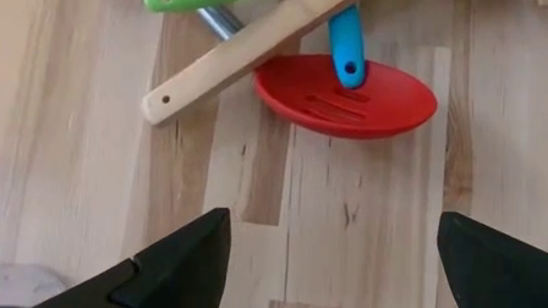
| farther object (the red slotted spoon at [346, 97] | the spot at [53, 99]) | the spot at [53, 99] |
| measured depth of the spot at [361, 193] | 0.218 meters |
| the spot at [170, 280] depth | 0.070 meters |
